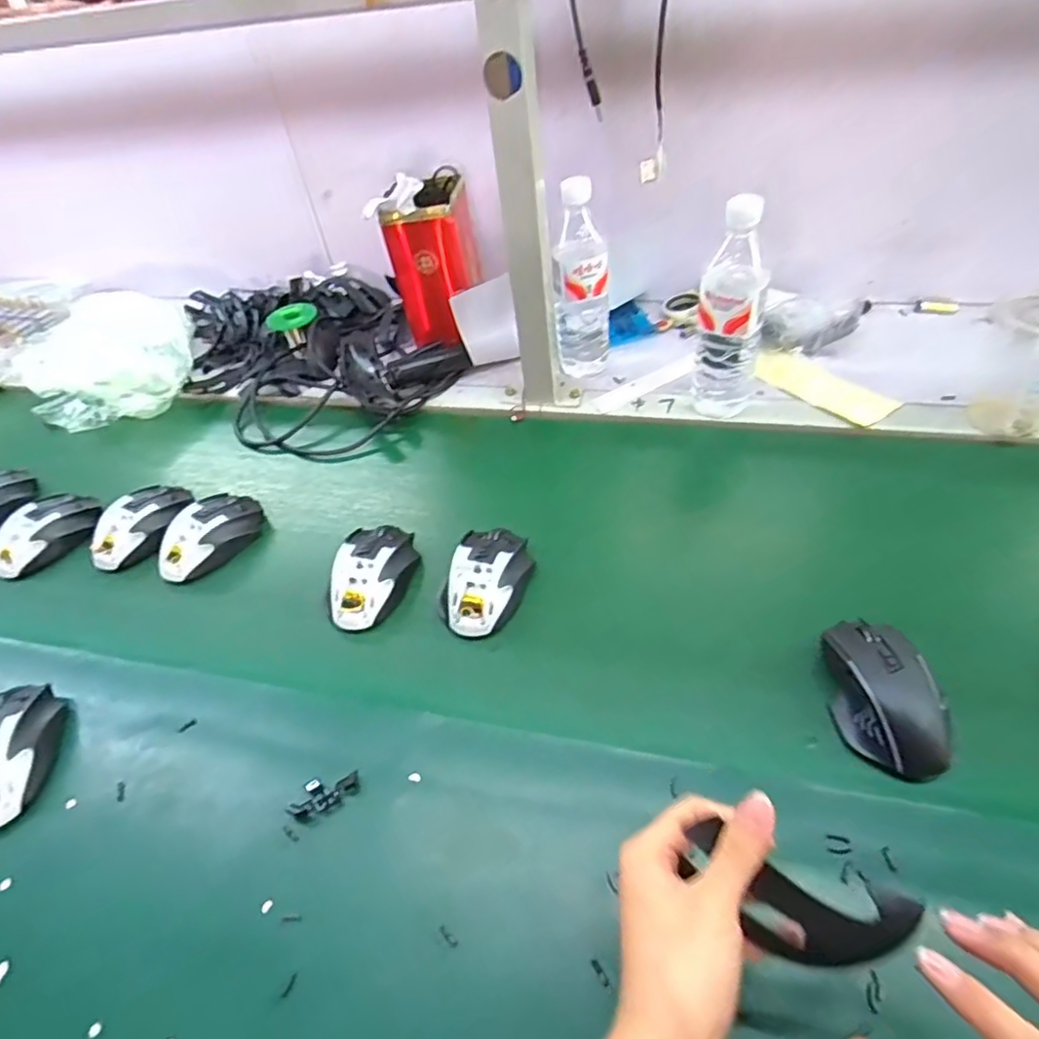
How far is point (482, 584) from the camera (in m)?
0.553
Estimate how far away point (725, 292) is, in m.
0.620
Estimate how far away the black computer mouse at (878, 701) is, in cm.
45.3
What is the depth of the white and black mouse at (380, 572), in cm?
59.0
